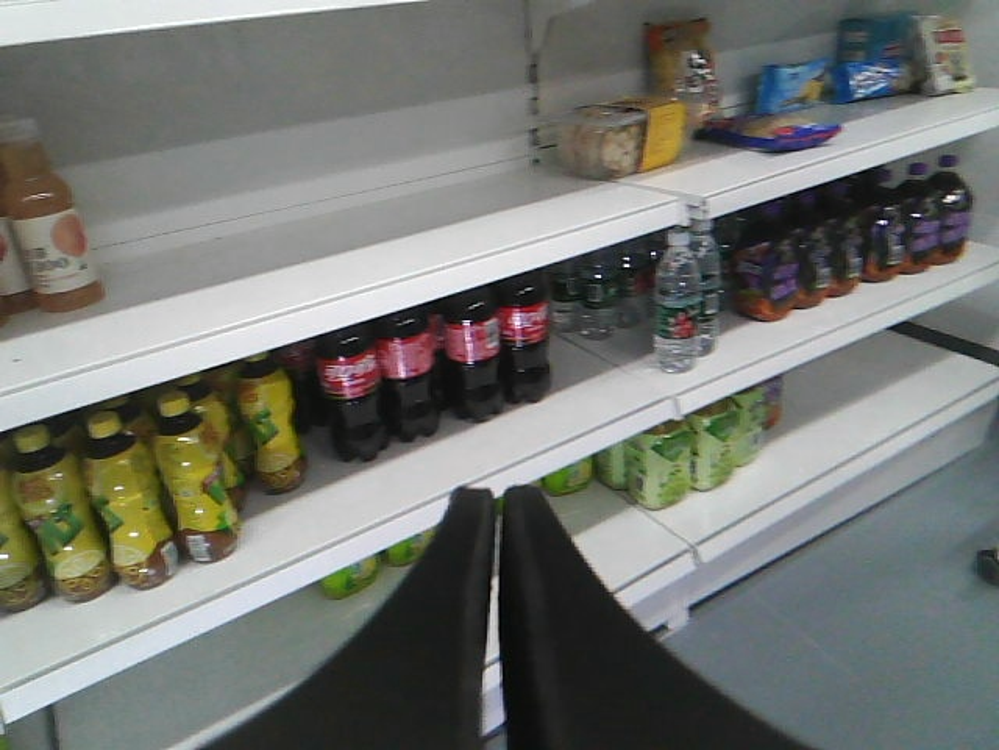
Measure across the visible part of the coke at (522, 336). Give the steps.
Actual size ≈ 6.7 cm
Edge pixels: (502, 337), (547, 336)
Size in pixels = √((547 - 502)² + (337 - 336)²) = 45 px
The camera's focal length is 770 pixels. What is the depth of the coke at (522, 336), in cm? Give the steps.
Distance = focal length · actual size / size in pixels = 770 · 6.7 / 45 = 114.6 cm
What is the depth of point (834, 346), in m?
1.29
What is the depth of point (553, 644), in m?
0.07
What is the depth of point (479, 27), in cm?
113.2
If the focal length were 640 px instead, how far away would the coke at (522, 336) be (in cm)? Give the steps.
Distance = focal length · actual size / size in pixels = 640 · 6.7 / 45 = 95.3 cm
